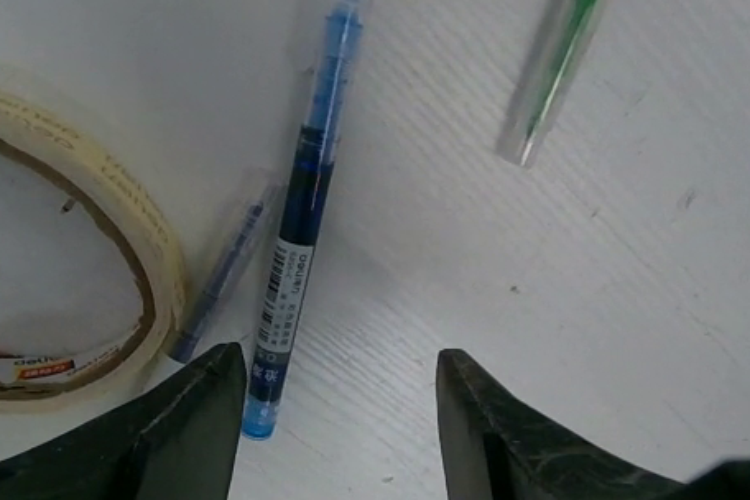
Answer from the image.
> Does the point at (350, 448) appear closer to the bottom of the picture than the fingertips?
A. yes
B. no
A. yes
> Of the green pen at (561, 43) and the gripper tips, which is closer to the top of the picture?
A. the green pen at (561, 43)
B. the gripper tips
A. the green pen at (561, 43)
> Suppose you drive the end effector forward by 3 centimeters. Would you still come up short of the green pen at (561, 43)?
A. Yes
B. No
A. Yes
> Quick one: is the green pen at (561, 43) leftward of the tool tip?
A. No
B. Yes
A. No
